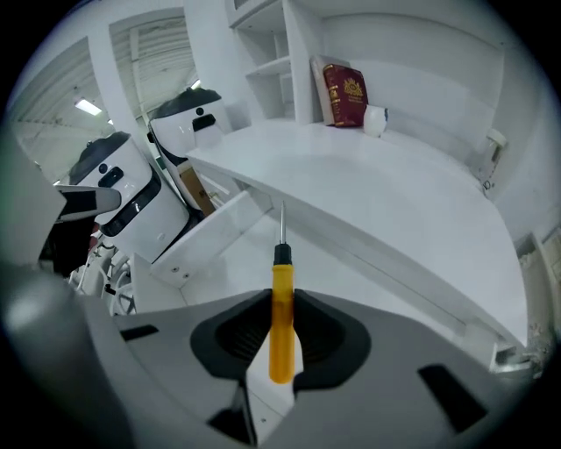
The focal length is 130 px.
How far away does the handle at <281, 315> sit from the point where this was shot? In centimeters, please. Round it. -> 10 cm
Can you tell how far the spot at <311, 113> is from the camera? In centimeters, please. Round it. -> 45 cm
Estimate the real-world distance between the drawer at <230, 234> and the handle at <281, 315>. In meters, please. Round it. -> 0.21 m
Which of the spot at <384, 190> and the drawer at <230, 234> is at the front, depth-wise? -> the spot at <384, 190>
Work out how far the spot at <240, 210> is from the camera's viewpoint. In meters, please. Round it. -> 0.27 m
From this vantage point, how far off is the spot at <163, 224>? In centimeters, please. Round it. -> 78 cm
